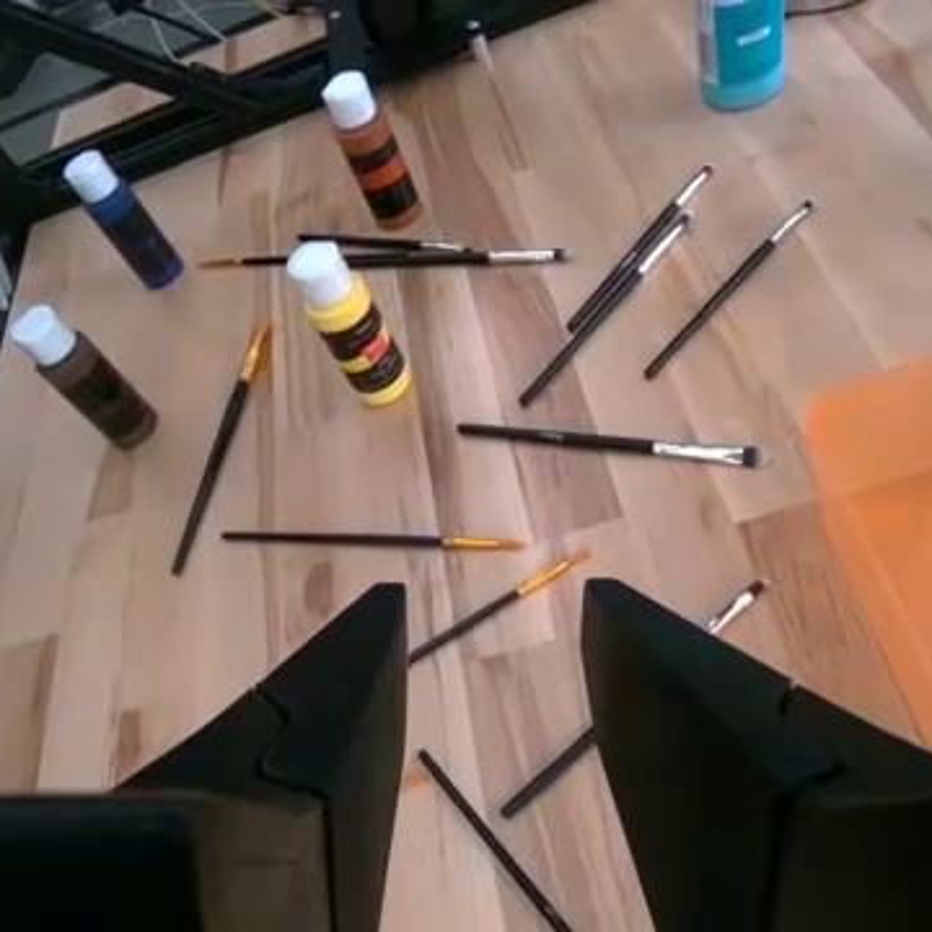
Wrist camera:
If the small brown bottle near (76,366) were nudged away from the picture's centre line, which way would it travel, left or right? left
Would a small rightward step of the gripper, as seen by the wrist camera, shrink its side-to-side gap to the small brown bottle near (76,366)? no
